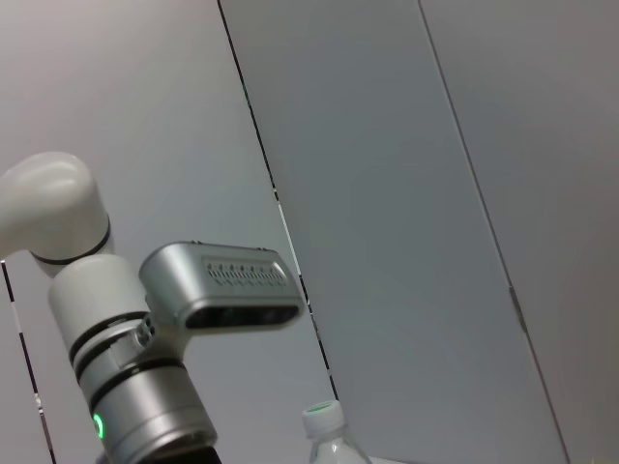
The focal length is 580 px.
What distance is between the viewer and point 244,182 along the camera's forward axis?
3.076 feet

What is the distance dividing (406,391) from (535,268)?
291 millimetres

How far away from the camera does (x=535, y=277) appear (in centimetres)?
56.6

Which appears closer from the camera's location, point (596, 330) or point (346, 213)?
point (596, 330)

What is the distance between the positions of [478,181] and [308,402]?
0.480m

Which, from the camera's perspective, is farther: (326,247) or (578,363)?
(326,247)

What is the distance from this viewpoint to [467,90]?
0.581m

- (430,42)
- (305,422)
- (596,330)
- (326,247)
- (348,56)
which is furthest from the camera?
(326,247)

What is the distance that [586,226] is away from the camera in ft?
1.671

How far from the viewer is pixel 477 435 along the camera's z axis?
68.3 centimetres

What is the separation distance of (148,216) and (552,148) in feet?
1.879

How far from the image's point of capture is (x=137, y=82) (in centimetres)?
89.6

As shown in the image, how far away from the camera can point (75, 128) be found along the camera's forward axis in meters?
0.846

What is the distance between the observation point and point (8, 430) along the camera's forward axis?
0.742 meters

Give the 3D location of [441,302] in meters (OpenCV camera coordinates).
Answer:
(0.146, 0.080, 0.682)

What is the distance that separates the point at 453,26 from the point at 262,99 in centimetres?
40.6

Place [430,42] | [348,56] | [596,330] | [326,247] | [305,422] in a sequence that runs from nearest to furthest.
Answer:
1. [305,422]
2. [596,330]
3. [430,42]
4. [348,56]
5. [326,247]

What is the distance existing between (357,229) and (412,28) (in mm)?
272

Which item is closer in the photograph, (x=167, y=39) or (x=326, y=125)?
(x=326, y=125)

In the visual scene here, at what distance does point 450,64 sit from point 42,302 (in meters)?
0.597

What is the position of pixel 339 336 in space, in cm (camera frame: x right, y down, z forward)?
(3.6, 15.7, 88.6)

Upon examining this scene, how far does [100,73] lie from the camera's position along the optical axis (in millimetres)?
875

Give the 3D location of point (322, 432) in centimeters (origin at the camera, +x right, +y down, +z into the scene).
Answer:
(0.5, 15.2, 45.0)
